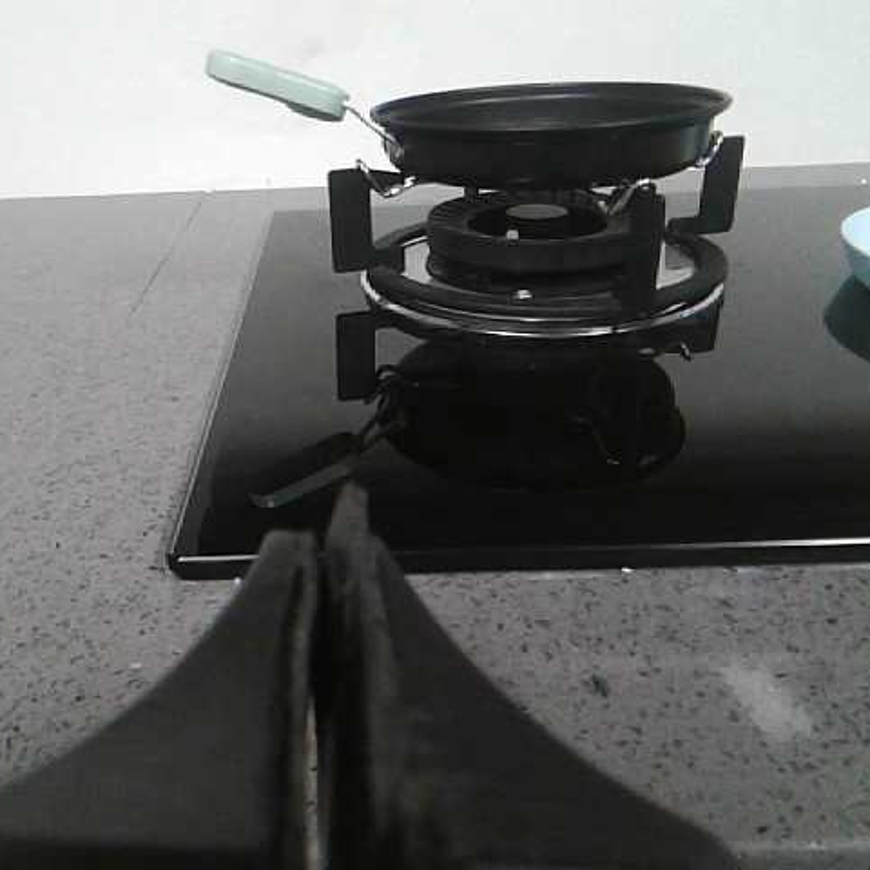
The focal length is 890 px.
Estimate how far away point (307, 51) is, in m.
0.670
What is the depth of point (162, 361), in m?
0.397
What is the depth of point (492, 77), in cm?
67.7
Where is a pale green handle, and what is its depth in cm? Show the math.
Location: (318, 98)
Edge pixels: (207, 62), (345, 107)
Size in the image = √((345 - 207)² + (107 - 62)²) = 145 px
Real size ≈ 6.1 cm
Distance from the camera = focal length · real size / size in the image = 890 · 6.1 / 145 = 37.4 cm
